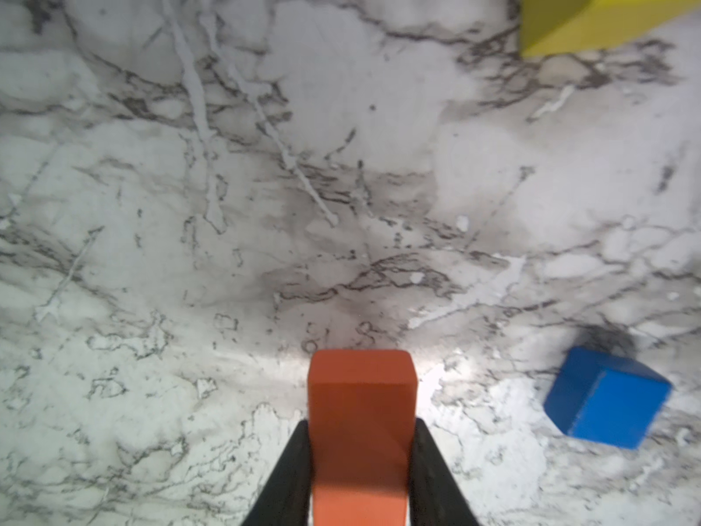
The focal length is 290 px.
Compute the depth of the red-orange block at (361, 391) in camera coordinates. The camera is 7.8 cm from the red-orange block at (361, 391).
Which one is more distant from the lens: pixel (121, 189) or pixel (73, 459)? Pixel (73, 459) is farther.
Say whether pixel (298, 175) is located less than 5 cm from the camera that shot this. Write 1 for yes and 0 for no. 0
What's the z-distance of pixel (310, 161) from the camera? Approximately 9.8 cm.
